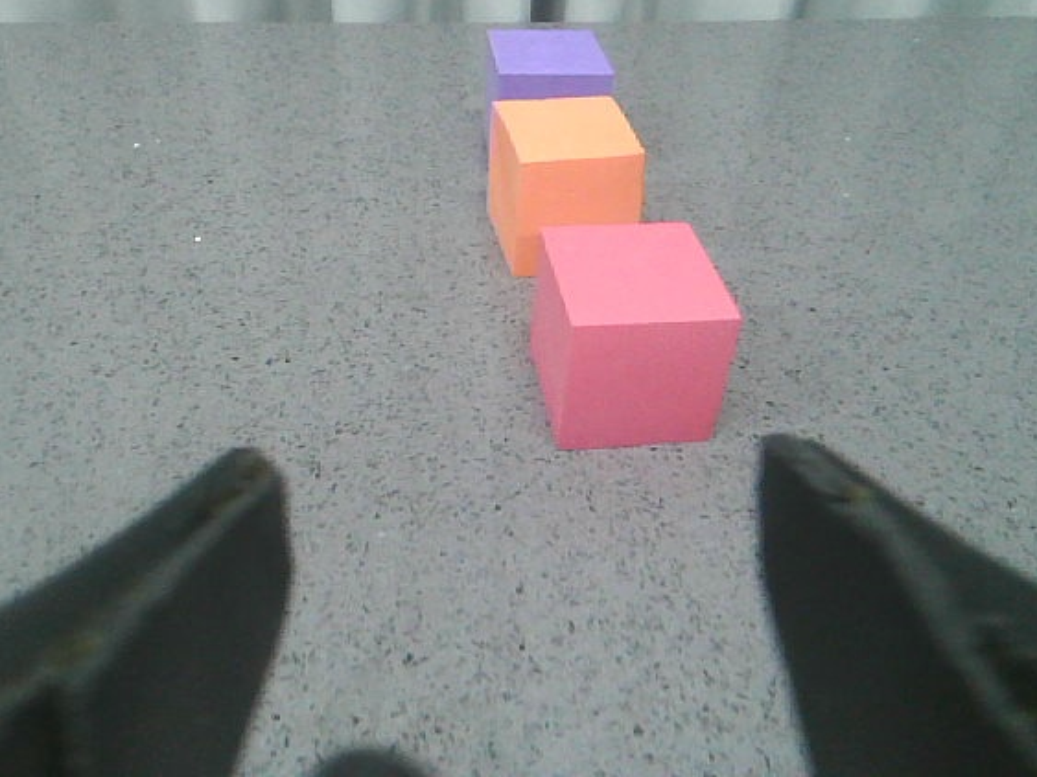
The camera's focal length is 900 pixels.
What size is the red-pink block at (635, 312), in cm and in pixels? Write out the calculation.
Physical span ≈ 8.3 cm
Edge pixels: (633, 225), (639, 444)
Span in the image = √((639 − 633)² + (444 − 225)²) = 219 px
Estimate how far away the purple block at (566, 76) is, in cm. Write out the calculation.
Physical span ≈ 6.5 cm
Edge pixels: (489, 76), (612, 76)
Span in the image = 612 − 489 = 123 px
Distance from the camera = focal length × physical span / span in the image = 900 × 6.5 / 123 = 47.6 cm
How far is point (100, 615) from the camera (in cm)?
7.6
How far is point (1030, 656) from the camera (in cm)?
6.9
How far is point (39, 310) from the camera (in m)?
0.385
